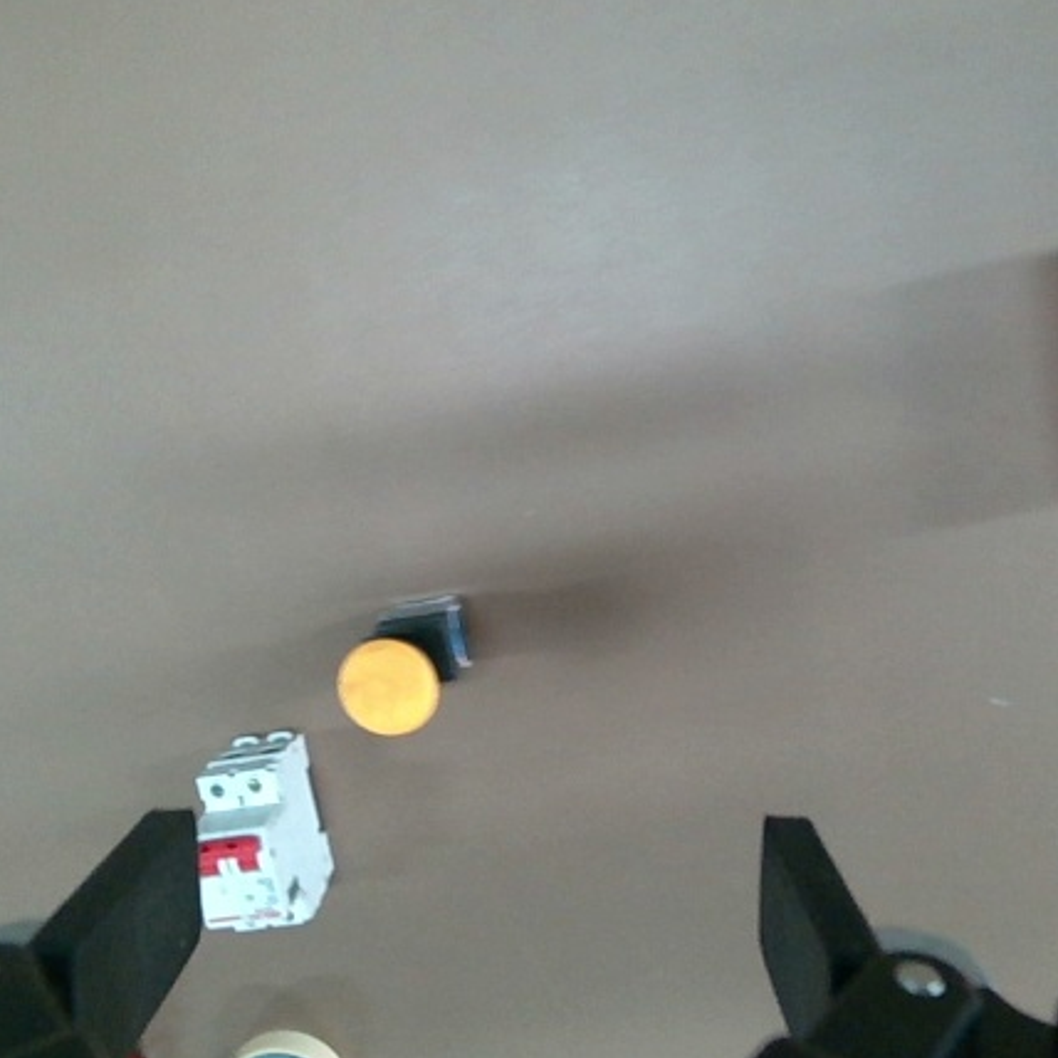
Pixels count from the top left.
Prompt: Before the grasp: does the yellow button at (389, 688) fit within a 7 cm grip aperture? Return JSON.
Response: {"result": true}

